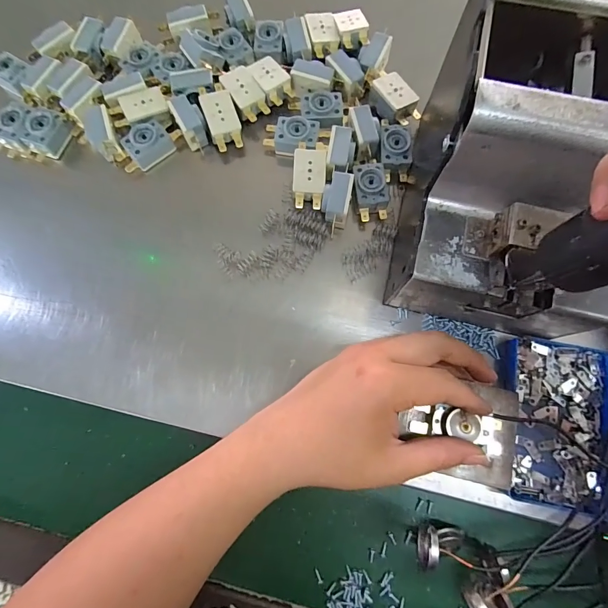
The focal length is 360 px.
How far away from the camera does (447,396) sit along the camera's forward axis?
213mm

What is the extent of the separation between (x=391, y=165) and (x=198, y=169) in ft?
0.578

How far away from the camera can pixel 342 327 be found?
29.0 centimetres

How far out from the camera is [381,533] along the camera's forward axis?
27.3cm

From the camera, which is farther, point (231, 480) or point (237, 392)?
point (237, 392)

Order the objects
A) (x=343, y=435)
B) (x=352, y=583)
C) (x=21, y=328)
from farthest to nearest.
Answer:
(x=21, y=328), (x=352, y=583), (x=343, y=435)

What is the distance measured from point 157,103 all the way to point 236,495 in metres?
0.325

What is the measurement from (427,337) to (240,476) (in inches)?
5.53

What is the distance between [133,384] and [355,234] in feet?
0.712

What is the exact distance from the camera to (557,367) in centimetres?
27.3

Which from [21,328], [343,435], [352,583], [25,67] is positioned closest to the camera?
[343,435]

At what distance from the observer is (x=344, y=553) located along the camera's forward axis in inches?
10.69

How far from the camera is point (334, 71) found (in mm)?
323

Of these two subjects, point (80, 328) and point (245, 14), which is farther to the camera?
point (245, 14)

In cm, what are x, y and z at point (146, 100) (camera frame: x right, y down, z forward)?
(-13.9, -18.0, 32.2)

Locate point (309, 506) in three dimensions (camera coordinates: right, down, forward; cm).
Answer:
(0.4, 15.5, 27.8)

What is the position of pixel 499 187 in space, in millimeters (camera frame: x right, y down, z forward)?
(115, -69, 215)

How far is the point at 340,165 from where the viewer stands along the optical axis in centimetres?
29.8

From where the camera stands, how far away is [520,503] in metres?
0.258

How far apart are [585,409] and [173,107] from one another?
0.407m

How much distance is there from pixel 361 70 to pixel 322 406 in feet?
0.954

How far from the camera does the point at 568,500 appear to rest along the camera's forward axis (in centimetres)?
24.8

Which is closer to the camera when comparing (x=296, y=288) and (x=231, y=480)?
(x=231, y=480)
